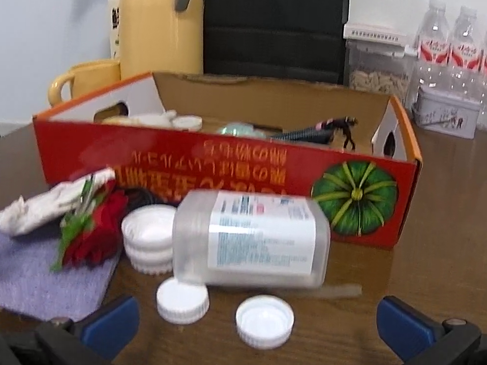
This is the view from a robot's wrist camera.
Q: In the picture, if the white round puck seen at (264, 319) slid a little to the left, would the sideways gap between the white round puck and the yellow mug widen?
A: no
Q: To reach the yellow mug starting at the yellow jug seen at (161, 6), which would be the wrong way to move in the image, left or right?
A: right
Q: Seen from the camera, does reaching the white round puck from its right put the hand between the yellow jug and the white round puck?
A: no
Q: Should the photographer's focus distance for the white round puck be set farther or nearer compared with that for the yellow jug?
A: nearer
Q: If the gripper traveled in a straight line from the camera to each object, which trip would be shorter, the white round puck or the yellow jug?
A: the white round puck
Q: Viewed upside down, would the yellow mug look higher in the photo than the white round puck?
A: no
